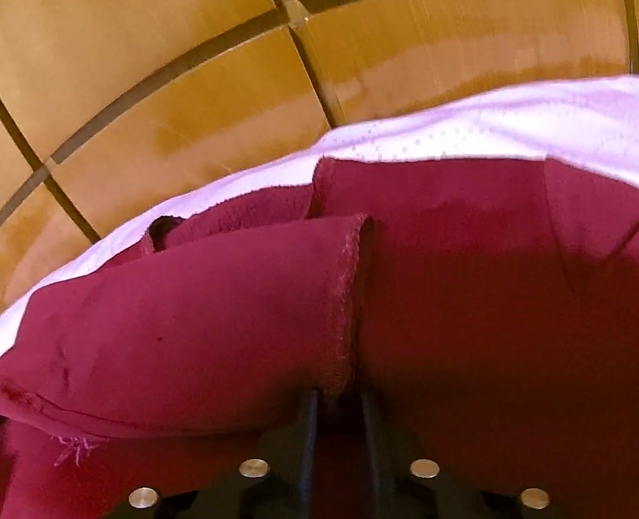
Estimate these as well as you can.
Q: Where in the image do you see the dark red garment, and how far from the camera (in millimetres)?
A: (457, 296), 127 millimetres
